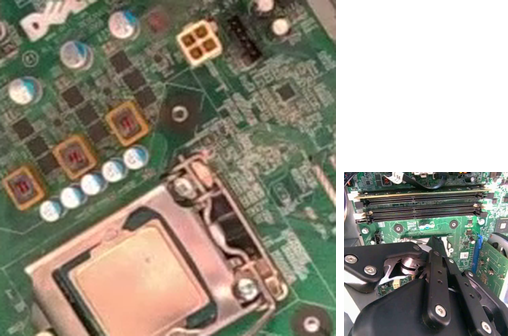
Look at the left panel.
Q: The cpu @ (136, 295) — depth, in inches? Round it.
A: 8 inches
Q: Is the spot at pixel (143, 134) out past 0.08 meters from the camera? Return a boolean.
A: true
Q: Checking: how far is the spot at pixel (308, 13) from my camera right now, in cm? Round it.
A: 19 centimeters
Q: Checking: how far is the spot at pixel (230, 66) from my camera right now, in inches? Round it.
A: 8 inches
